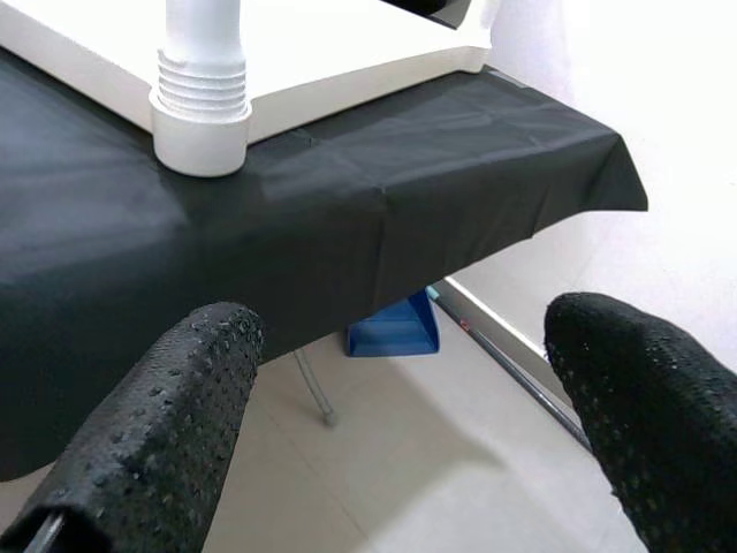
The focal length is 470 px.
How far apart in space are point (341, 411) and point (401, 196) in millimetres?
768

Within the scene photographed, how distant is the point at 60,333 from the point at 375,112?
1.029 feet

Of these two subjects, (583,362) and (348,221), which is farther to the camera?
(348,221)

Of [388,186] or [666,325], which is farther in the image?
[388,186]

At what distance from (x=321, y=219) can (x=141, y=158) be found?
4.31 inches

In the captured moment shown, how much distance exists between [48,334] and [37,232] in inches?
1.90

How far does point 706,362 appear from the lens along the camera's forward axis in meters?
0.069

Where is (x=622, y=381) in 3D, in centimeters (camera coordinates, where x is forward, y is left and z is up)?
(7.7, -4.2, -1.8)

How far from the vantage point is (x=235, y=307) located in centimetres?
9.2

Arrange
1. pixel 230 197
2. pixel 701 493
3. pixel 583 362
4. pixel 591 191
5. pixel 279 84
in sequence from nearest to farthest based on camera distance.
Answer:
1. pixel 701 493
2. pixel 583 362
3. pixel 230 197
4. pixel 279 84
5. pixel 591 191

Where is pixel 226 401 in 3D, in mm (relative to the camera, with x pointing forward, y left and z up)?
(79, 25, -21)

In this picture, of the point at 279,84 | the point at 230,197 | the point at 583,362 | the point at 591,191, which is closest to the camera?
the point at 583,362

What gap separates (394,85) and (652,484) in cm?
45.5

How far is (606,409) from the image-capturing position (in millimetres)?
82

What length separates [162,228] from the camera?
22.9 centimetres

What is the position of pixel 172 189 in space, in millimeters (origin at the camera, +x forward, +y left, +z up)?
(252, 109, 47)

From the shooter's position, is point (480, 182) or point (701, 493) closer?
point (701, 493)

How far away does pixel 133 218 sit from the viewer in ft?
0.751

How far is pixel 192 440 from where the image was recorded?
0.066 m

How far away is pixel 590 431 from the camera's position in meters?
0.087

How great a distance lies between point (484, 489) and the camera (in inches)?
37.32

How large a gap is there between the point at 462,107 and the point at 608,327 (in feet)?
1.490

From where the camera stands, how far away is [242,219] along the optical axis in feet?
0.822
